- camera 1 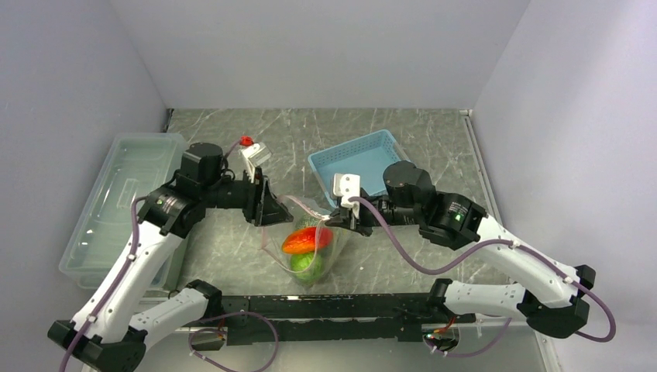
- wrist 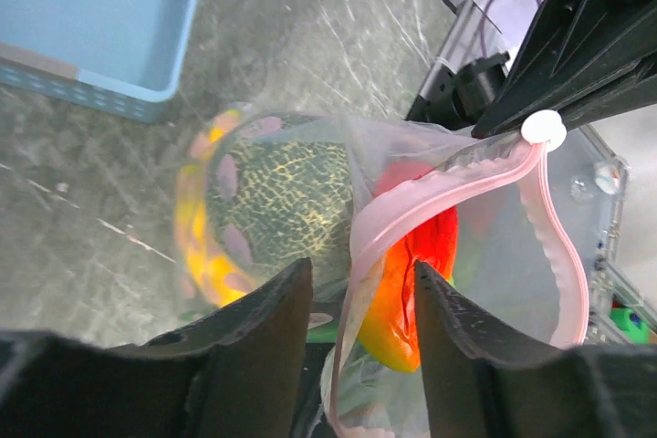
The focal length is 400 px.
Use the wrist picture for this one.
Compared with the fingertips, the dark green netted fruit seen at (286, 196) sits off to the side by 1.4 in to the left.
